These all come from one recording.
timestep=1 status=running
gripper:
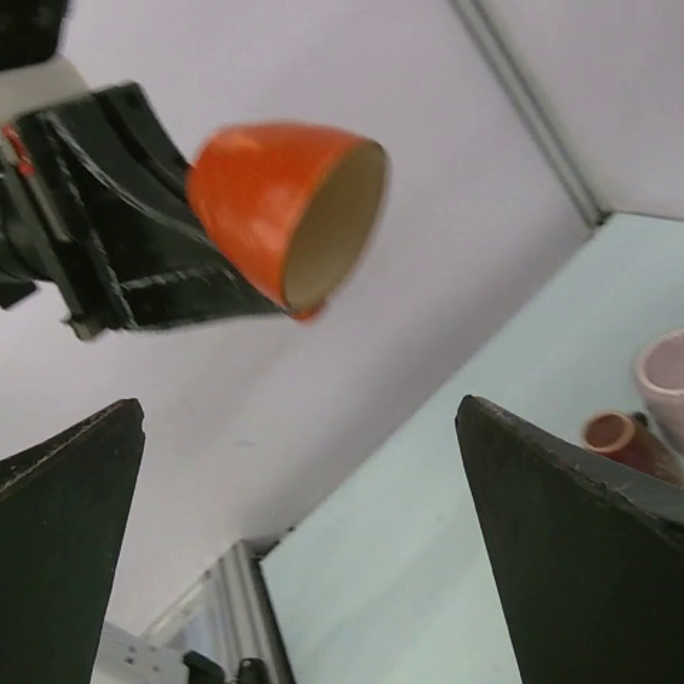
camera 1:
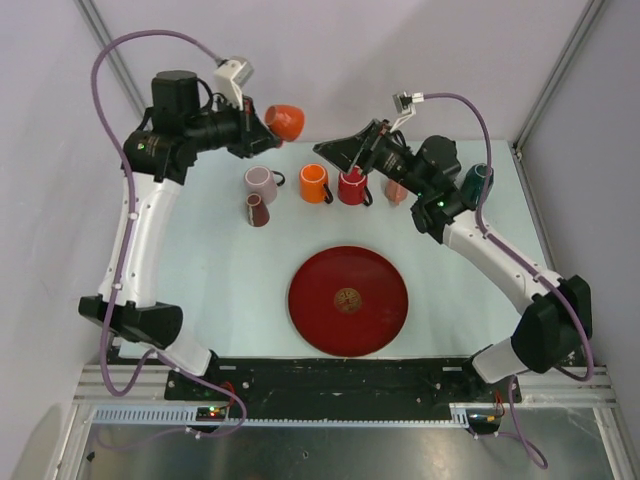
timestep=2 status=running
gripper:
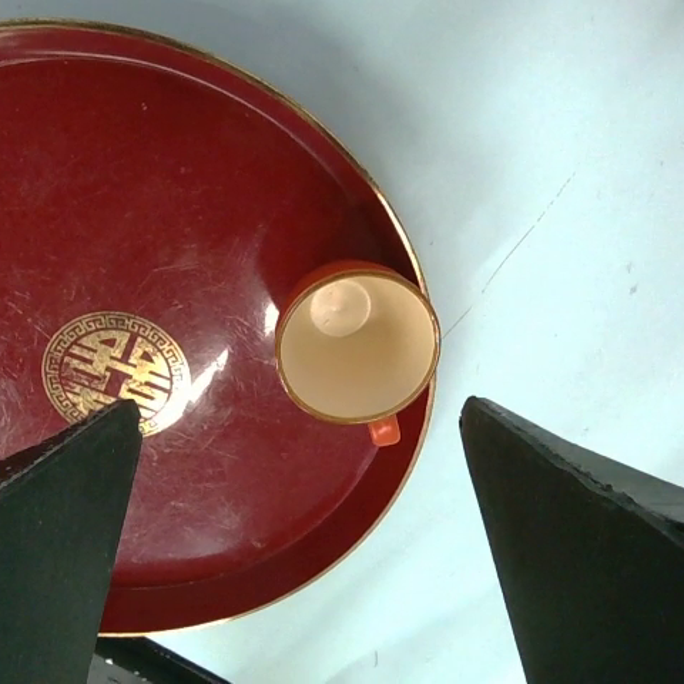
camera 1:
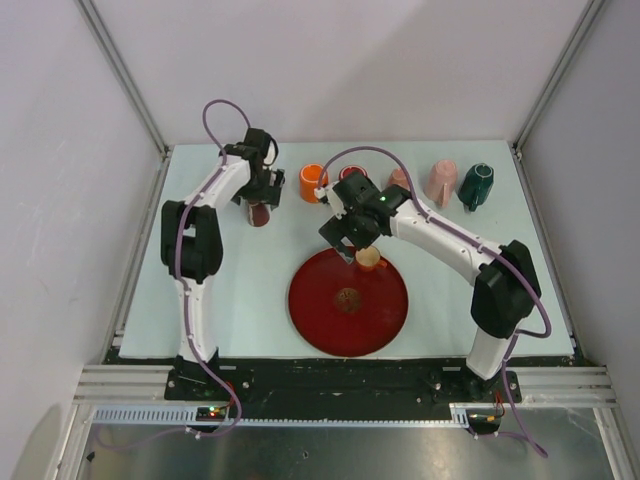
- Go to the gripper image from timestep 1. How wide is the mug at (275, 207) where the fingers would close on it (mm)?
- 68 millimeters
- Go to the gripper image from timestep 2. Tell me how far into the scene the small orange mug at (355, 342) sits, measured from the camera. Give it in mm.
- 223 millimeters
